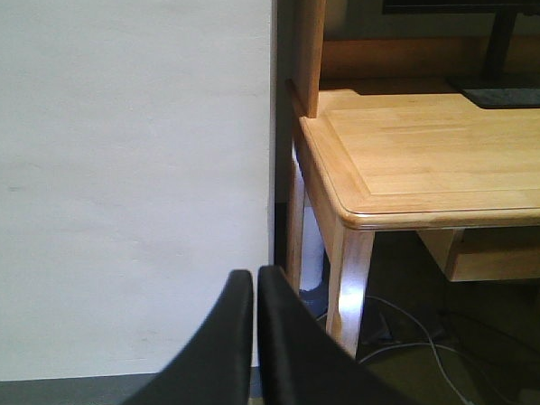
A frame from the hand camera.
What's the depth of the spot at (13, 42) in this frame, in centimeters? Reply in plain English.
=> The depth is 64.1 cm.
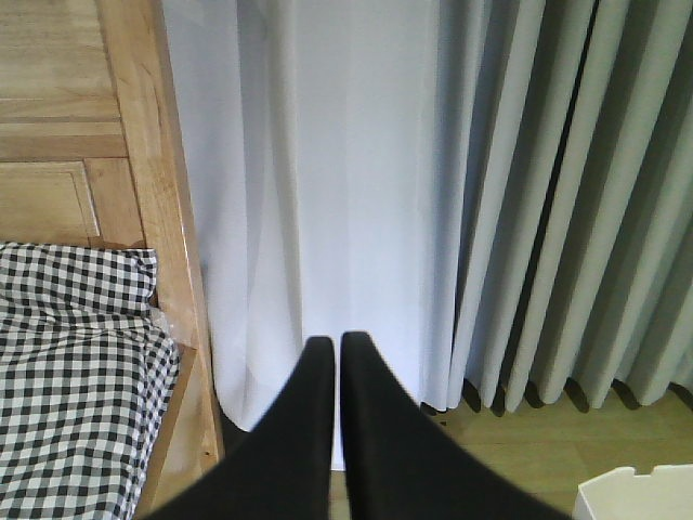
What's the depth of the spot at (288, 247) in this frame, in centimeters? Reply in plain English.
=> The depth is 91.0 cm.
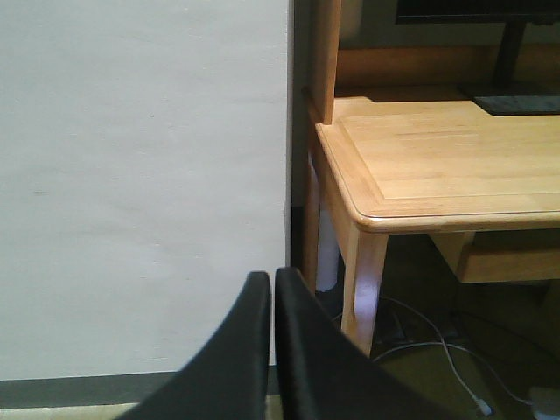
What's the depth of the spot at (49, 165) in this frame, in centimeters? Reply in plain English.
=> The depth is 76.0 cm.
